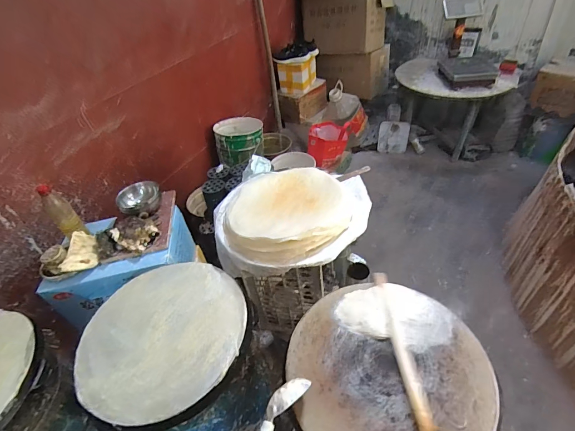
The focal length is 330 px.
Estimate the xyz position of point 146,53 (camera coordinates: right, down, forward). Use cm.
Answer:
(-67.3, -77.4, 157.1)

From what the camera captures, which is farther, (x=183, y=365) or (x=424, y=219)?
(x=424, y=219)

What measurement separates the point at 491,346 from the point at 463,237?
676 millimetres

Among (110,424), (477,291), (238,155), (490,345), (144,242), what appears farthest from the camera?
(238,155)

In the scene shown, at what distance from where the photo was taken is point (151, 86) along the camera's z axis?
5.387 ft

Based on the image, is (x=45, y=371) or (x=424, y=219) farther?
(x=424, y=219)

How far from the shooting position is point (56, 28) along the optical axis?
4.068 ft

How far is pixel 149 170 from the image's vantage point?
1738mm

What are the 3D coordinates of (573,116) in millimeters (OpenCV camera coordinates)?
(1892, -658, 2179)

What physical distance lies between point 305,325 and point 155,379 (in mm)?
328

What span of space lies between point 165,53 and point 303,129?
4.649 ft

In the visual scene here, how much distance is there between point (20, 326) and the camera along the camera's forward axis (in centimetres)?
78.8

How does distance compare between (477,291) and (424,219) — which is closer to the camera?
(477,291)

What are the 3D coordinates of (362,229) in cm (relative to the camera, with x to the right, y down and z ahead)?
(22.4, 4.2, 97.8)

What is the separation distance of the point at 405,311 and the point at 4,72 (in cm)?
150.0

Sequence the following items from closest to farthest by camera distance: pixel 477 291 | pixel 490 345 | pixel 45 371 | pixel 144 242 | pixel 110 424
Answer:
1. pixel 110 424
2. pixel 45 371
3. pixel 144 242
4. pixel 490 345
5. pixel 477 291

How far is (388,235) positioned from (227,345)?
1582 millimetres

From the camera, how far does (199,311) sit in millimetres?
778

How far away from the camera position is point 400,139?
2767mm

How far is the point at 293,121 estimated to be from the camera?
8.921 feet

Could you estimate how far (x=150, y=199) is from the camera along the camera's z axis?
1.126 metres

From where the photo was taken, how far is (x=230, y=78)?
2.204m

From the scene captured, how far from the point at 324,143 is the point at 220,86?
0.812m
